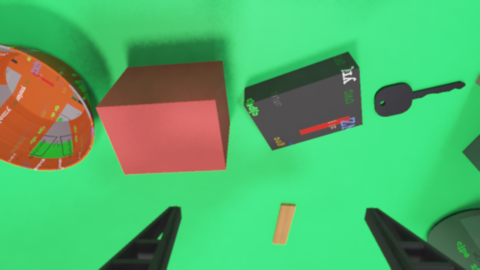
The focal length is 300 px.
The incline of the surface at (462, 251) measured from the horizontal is 90 deg.
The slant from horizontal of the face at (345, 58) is 90 deg.
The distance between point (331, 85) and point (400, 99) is 6.2 cm.
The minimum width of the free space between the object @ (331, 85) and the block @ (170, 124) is 1.3 cm.
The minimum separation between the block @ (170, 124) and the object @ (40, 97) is 1.5 cm.
